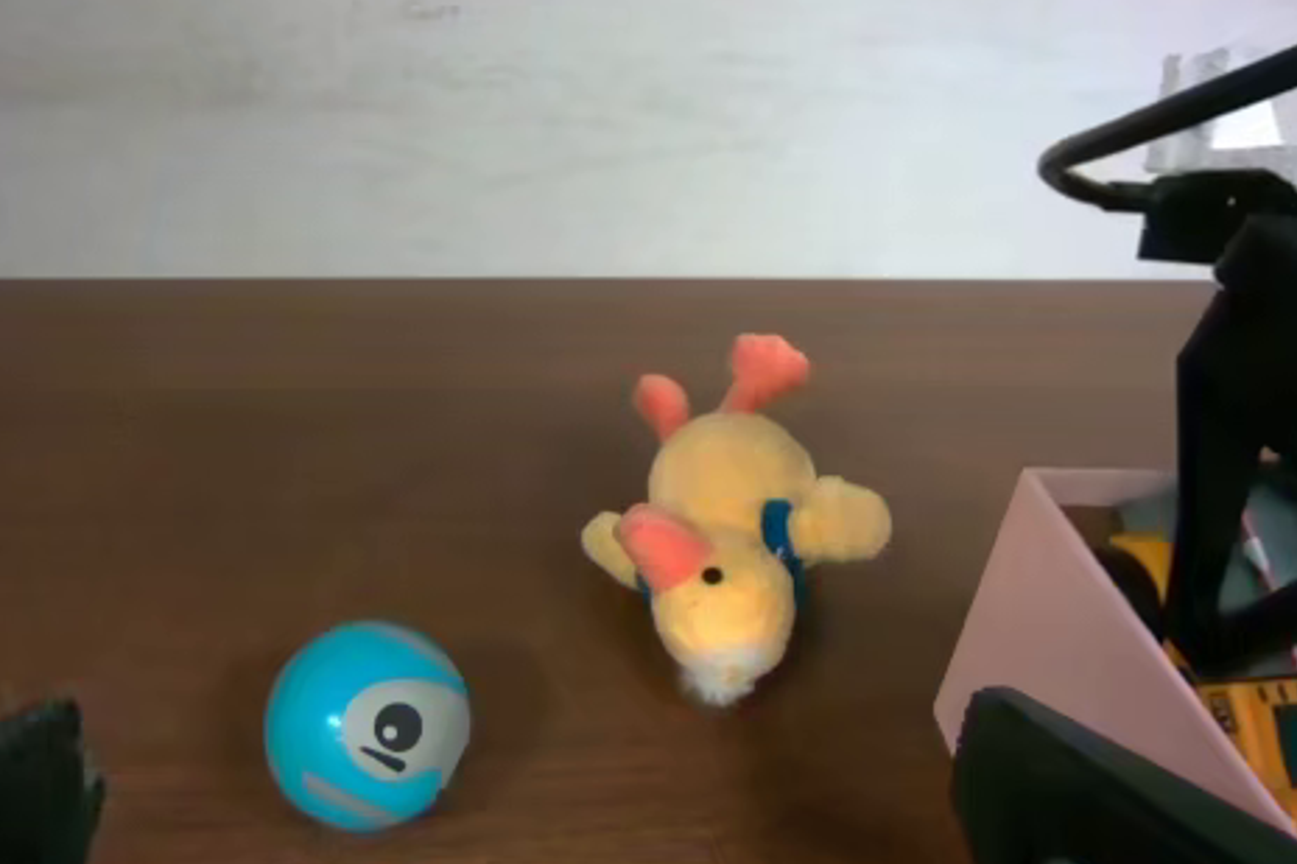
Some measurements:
<question>For a person standing opposite the camera and facing it, which side of the yellow plush duck is the blue ball on from their point of view, right or left?</question>
<answer>right</answer>
<question>In standard image pixel coordinates, would the check x(the blue ball) > x(the yellow plush duck) pass?</question>
<answer>no</answer>
<question>If a printer prints this photo starting from its bottom edge, which of the yellow plush duck or the blue ball gets printed first?</question>
<answer>the blue ball</answer>
